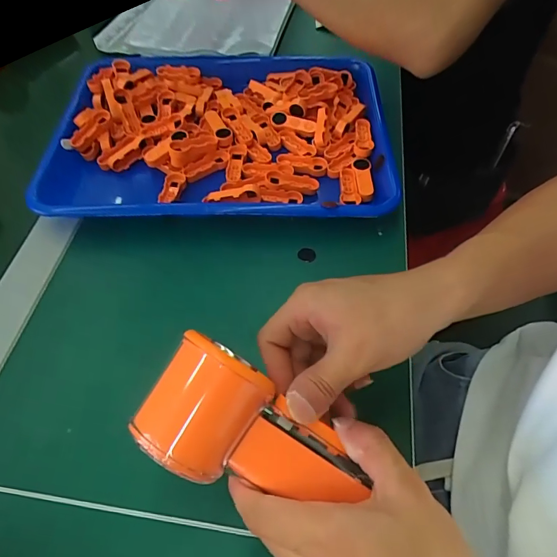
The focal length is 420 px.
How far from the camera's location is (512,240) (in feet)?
0.853

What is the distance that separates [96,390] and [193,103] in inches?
12.16

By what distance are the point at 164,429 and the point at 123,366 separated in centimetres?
13.8

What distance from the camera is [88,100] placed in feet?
1.452

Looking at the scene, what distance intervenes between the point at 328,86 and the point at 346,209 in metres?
0.184

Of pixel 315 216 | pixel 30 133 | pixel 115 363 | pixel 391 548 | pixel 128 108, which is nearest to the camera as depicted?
pixel 391 548

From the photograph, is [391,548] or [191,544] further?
[191,544]

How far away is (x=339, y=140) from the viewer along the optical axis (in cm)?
42.7

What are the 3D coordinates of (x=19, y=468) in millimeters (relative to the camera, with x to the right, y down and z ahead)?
(-164, 121, 267)

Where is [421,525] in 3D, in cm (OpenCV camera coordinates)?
(6.5, 11.2, 19.0)

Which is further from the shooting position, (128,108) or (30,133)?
(30,133)

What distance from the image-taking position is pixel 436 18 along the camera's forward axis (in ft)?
1.141

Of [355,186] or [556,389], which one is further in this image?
[355,186]

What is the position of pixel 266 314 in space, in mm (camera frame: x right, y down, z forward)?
(-10, 29, 344)

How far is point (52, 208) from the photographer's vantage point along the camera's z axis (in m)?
0.359

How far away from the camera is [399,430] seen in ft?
0.878

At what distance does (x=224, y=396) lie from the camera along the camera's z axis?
20.0cm

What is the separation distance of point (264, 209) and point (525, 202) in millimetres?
194

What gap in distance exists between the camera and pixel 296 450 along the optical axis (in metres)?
0.214

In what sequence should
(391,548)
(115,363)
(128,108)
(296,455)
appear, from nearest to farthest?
(391,548)
(296,455)
(115,363)
(128,108)

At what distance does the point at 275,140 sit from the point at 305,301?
0.248 metres

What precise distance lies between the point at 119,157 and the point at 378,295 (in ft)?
0.977

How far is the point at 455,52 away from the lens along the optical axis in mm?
383
